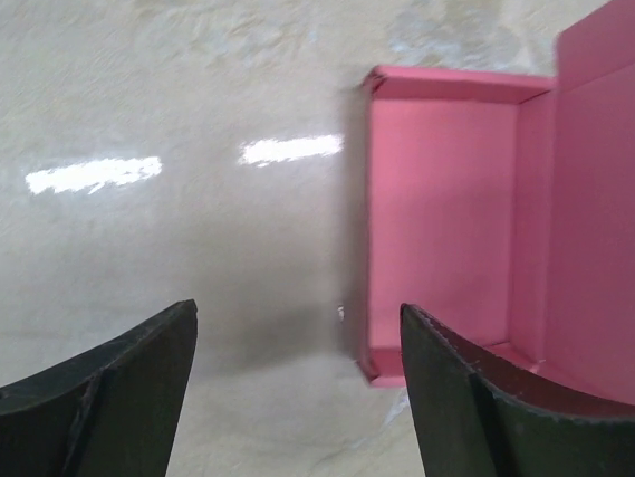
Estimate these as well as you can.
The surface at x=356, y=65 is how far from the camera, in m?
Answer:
0.194m.
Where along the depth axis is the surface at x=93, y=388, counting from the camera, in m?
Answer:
0.080m.
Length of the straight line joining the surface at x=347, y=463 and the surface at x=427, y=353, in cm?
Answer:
12.5cm.
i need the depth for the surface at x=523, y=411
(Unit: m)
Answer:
0.062m.
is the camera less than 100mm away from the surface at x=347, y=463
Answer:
No.
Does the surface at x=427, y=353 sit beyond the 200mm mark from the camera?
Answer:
No.
